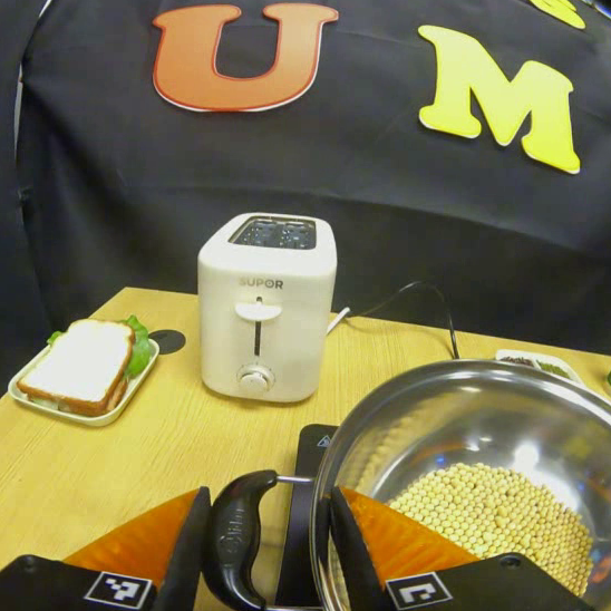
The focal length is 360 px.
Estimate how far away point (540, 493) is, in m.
0.18
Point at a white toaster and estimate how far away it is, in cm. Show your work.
Position in the image: (270, 255)
Edges: (198, 299), (329, 313)
Size in the image = √((329 - 198)² + (313 - 299)²) = 132 px
Real size ≈ 10.8 cm
Depth = focal length × real size / size in the image = 360 × 10.8 / 132 = 29.5 cm
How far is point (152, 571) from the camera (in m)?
0.08
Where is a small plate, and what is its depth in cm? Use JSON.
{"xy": [22, 397], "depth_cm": 28.8}
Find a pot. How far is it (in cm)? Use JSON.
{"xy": [464, 411], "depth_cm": 21.2}
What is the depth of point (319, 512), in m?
0.12
